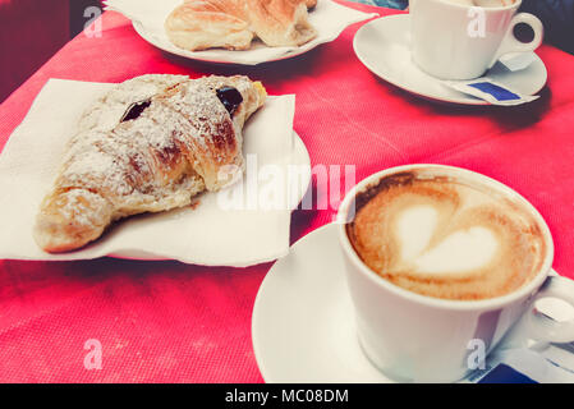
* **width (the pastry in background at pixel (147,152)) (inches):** 3.0
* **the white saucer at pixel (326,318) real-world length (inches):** 5.5
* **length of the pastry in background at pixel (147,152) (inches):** 5.9
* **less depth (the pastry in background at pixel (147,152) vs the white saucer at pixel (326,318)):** white saucer
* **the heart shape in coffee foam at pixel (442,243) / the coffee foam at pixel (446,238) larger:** coffee foam
